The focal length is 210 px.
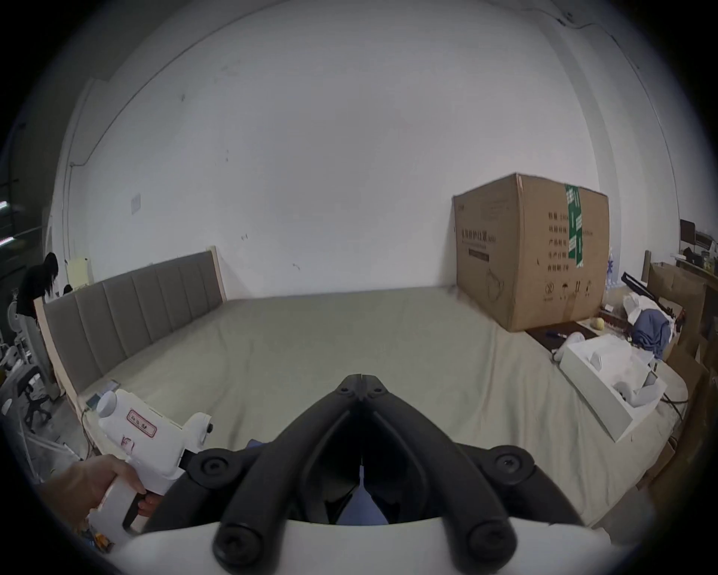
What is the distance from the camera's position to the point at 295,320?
86.3 cm

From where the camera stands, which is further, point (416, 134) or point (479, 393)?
point (416, 134)

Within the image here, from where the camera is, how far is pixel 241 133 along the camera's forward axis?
1012mm

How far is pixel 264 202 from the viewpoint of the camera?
3.731 ft

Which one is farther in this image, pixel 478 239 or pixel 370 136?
pixel 370 136

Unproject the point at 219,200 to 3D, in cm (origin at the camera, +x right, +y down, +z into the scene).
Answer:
(-92.7, -58.2, 114.9)

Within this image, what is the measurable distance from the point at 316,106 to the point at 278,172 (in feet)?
1.550

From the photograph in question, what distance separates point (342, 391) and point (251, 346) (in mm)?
689

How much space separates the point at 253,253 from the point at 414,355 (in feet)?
3.744

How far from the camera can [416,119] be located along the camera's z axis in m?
0.929

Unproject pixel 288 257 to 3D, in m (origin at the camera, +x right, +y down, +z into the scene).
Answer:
(-0.419, -0.182, 1.217)

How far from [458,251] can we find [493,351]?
715 mm

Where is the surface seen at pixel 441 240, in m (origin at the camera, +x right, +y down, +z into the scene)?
(0.463, -0.264, 1.112)

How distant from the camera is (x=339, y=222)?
114.0cm

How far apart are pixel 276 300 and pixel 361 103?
4.115ft

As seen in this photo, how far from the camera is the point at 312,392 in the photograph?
437 millimetres

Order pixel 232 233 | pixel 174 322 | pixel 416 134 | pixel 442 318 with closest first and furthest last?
1. pixel 442 318
2. pixel 174 322
3. pixel 416 134
4. pixel 232 233

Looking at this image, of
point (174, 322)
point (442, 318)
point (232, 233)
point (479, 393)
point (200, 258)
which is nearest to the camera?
point (479, 393)

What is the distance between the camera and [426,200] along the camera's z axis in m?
1.063

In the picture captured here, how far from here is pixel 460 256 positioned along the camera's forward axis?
1.045m

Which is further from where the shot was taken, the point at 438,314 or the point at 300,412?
the point at 438,314

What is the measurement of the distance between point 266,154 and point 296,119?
0.278 m

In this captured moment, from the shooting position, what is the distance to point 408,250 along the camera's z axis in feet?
3.757
